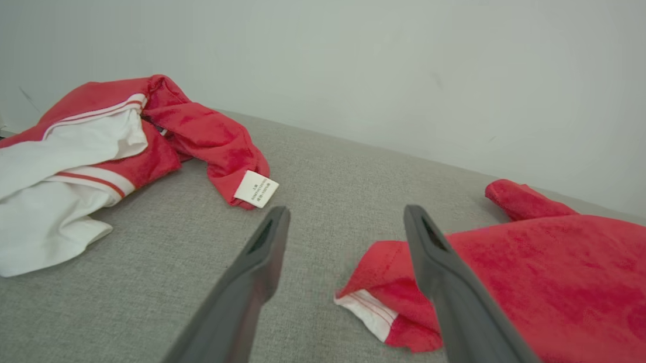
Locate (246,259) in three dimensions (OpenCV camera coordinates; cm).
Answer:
(-2.1, 2.1, 8.1)

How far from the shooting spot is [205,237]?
8.23 inches

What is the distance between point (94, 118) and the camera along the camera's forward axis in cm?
24.1

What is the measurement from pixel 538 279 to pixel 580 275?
0.036 m

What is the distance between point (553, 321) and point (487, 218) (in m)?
0.132

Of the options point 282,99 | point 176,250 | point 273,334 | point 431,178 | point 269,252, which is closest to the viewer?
point 269,252

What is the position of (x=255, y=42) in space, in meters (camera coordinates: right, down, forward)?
(-0.126, -0.259, 0.534)

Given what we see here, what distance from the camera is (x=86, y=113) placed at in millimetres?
250

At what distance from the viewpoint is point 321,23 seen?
502 mm

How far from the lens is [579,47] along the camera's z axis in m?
0.469

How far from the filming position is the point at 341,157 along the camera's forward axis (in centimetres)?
34.2

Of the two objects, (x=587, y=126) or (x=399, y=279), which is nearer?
(x=399, y=279)

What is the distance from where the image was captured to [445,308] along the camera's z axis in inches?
2.78

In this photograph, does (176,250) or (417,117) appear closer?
(176,250)

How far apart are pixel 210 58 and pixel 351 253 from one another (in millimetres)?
511

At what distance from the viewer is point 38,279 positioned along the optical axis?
16.7 centimetres

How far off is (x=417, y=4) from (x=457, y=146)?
295 mm

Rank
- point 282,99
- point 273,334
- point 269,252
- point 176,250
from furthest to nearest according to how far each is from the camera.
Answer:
point 282,99, point 176,250, point 273,334, point 269,252

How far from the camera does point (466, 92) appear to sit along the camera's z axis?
539 millimetres

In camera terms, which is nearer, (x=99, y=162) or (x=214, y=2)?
(x=99, y=162)

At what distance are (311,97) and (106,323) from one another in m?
0.498

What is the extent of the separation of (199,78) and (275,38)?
0.595 feet

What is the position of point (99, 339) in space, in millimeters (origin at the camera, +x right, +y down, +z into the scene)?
(-114, 81, 149)
